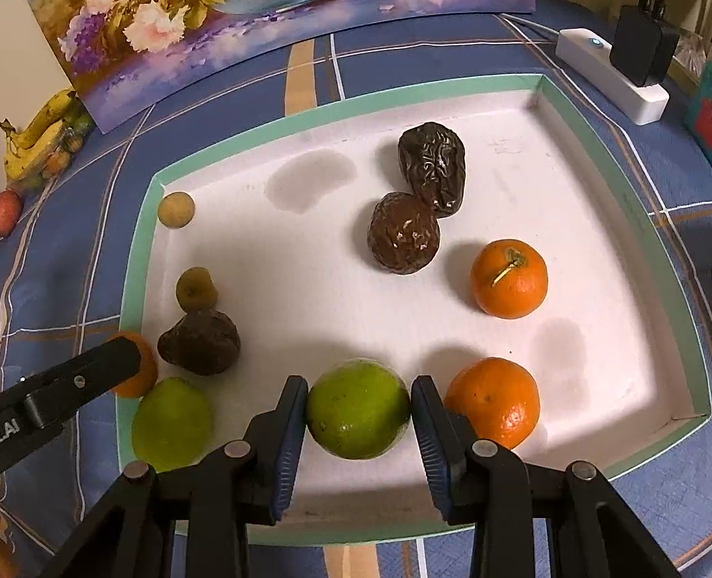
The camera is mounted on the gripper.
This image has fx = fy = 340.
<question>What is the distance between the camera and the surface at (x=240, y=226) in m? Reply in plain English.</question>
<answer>The distance from the camera to the surface at (x=240, y=226) is 0.204 meters.</answer>
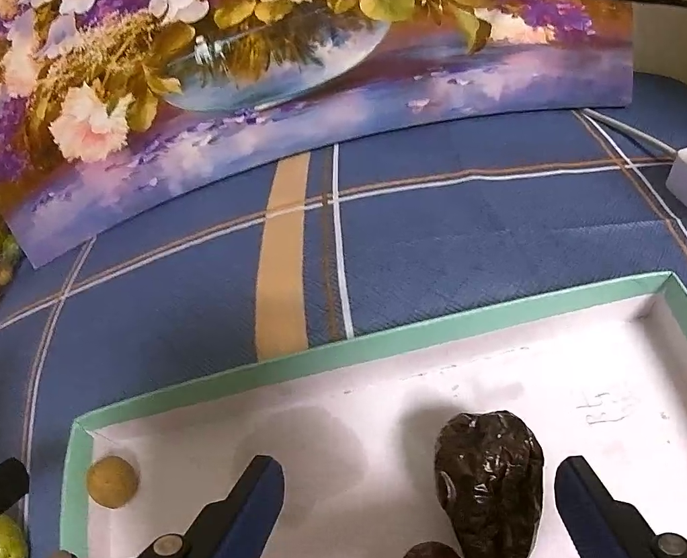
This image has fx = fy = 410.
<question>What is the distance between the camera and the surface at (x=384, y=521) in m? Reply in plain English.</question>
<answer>The distance from the camera to the surface at (x=384, y=521) is 0.131 meters.</answer>
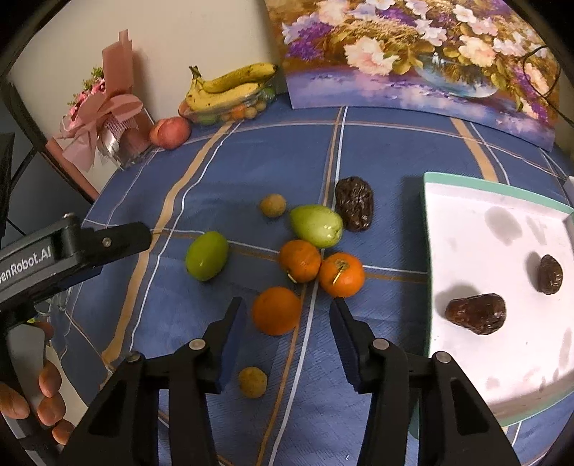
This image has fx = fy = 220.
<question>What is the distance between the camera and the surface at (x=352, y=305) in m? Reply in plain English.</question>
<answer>The distance from the camera to the surface at (x=352, y=305) is 0.167 meters.</answer>
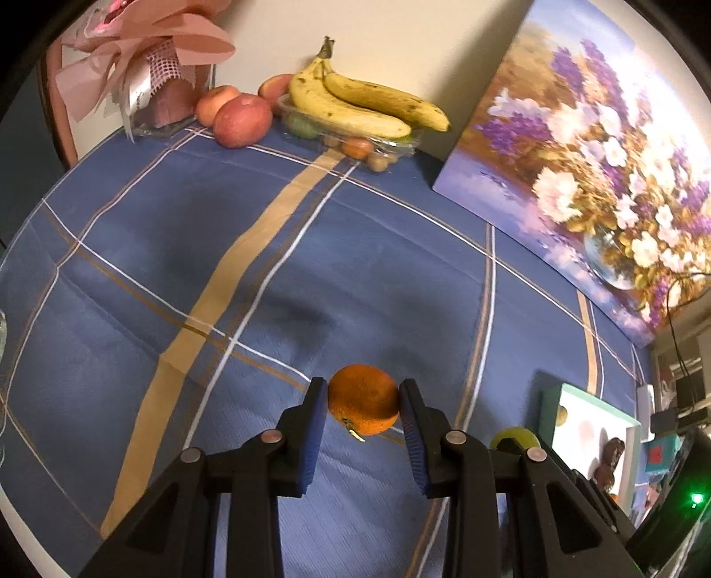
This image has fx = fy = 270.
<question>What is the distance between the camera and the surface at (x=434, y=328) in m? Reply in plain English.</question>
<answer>The distance from the camera to the surface at (x=434, y=328) is 0.233 meters.</answer>
